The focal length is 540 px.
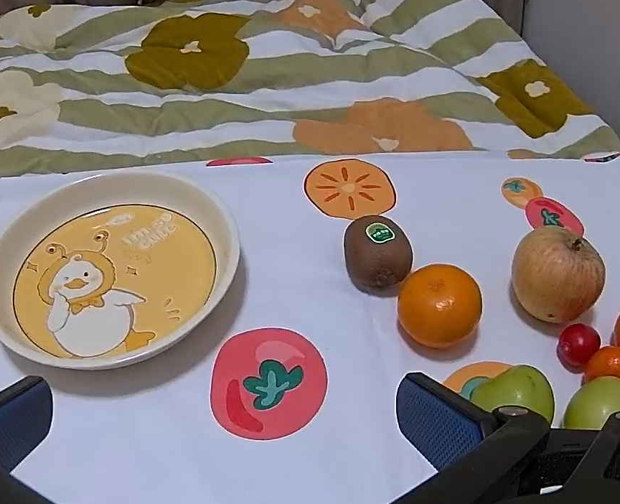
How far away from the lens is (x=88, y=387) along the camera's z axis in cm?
33.1

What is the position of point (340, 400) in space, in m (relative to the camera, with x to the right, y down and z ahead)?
(0.021, 0.096, 0.337)

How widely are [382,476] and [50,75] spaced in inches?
40.00

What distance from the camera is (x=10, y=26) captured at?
1.170 metres

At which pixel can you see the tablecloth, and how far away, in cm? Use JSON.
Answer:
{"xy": [125, 451], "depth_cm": 30.2}

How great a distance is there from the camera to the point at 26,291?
376 millimetres

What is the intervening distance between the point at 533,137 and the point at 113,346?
0.801m

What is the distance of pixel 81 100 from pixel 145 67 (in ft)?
0.537

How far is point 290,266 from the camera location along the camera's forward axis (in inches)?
16.38

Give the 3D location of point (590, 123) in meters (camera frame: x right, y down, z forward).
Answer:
(0.509, -0.225, 0.841)

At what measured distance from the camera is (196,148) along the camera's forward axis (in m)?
0.834

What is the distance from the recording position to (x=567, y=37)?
49.10 inches

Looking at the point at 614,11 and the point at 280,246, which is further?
the point at 614,11

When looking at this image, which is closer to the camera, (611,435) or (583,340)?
(611,435)

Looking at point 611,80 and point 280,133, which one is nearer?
point 280,133

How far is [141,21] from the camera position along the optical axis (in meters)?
1.096

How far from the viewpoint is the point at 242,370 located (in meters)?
0.350

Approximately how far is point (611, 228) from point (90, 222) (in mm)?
487
